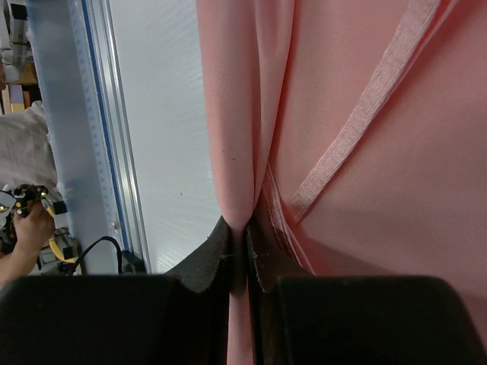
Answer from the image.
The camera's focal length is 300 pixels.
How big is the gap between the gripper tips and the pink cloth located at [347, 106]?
The fingertips are 77 millimeters from the pink cloth located at [347, 106].
